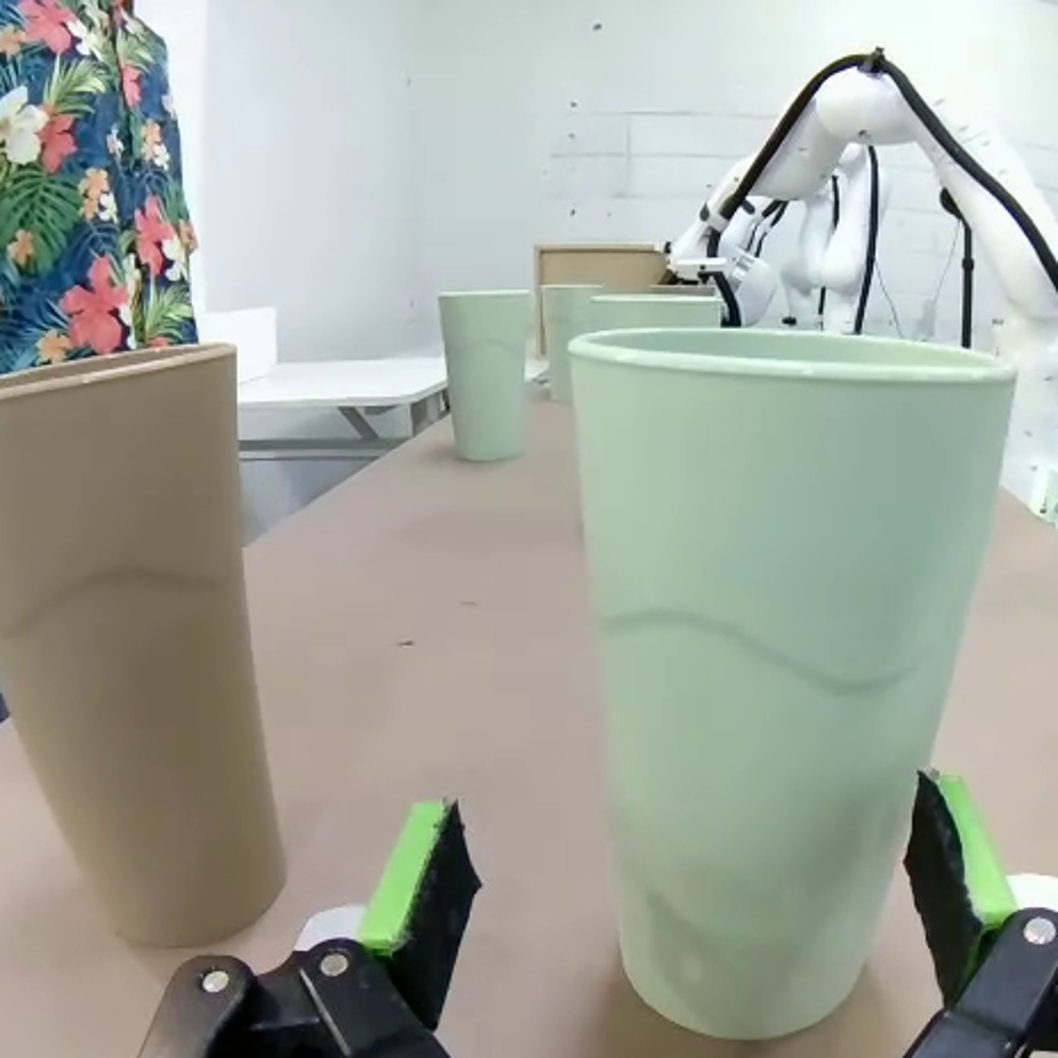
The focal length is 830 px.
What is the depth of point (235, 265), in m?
2.016
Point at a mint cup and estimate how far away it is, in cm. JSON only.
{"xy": [792, 489], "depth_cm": 12.6}
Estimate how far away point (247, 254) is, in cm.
207.3
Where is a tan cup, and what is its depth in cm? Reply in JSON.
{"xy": [83, 479], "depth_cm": 15.3}
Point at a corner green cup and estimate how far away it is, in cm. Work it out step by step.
Pixel: (482, 324)
Edge pixels: (448, 376), (523, 376)
Apparent span = 523 - 448 = 75 px
Physical span ≈ 7.2 cm
Distance from the camera = focal length × physical span / apparent span = 830 × 7.2 / 75 = 79.7 cm
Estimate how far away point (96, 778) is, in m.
0.177
